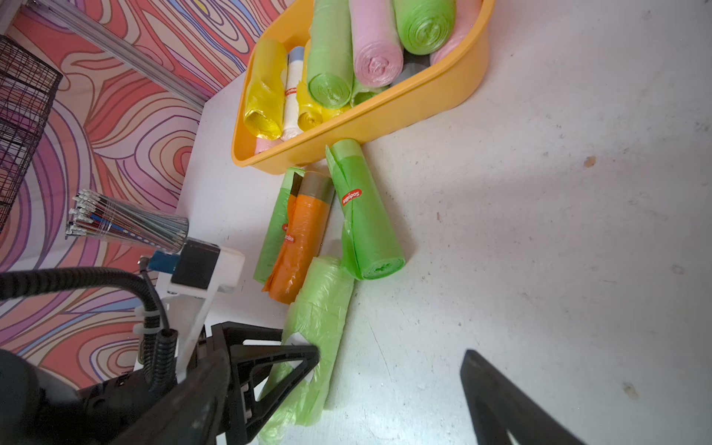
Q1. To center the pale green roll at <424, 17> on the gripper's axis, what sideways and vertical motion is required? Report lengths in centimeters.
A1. 6.4 centimeters right; 13.7 centimeters up

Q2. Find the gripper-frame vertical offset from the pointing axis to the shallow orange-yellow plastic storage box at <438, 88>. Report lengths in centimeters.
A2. 8.8 centimeters up

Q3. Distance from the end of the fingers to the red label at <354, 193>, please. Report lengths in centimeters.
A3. 17.9 centimeters

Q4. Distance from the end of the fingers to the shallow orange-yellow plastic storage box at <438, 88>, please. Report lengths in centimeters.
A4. 21.7 centimeters

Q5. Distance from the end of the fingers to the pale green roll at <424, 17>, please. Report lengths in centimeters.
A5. 24.2 centimeters

